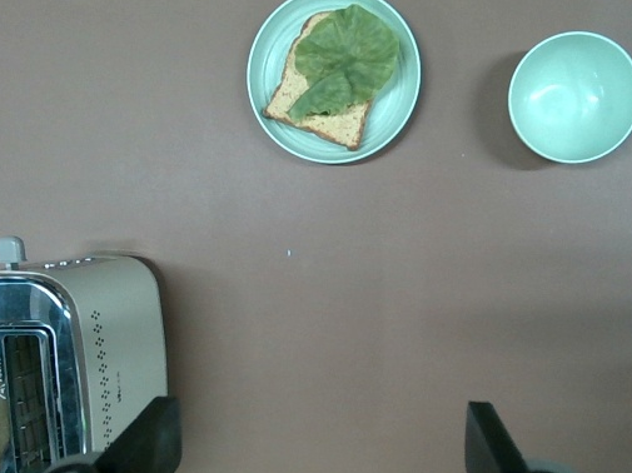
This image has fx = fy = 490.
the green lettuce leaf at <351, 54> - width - 10.1 cm
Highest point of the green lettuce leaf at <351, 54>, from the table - 3.8 cm
